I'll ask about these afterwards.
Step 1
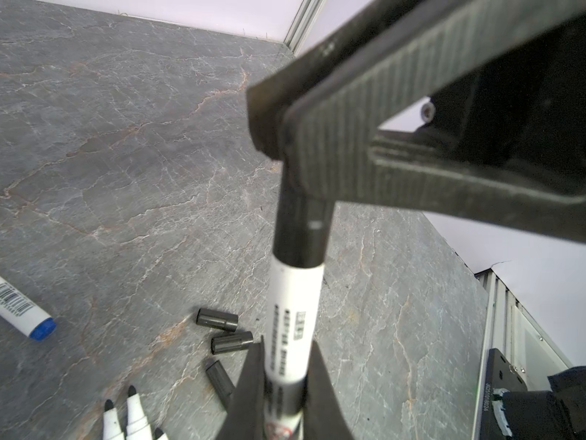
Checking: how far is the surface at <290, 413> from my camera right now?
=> 71 millimetres
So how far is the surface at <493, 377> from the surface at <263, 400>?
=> 462 millimetres
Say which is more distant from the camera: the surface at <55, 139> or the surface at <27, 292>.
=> The surface at <55, 139>
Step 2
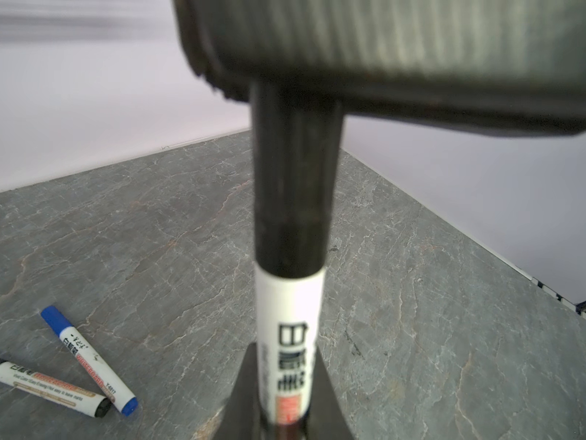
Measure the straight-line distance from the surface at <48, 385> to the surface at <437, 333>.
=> 432 millimetres
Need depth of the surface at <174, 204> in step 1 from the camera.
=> 250 millimetres
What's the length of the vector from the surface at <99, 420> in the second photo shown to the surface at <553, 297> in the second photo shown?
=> 654 millimetres
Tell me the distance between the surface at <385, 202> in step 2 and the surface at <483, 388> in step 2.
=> 307 millimetres
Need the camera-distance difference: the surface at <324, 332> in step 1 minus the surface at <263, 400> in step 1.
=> 202 millimetres
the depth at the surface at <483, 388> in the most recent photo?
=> 313 millimetres
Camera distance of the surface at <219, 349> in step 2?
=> 268 millimetres
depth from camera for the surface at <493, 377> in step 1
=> 384 millimetres
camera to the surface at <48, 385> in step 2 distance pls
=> 205 millimetres
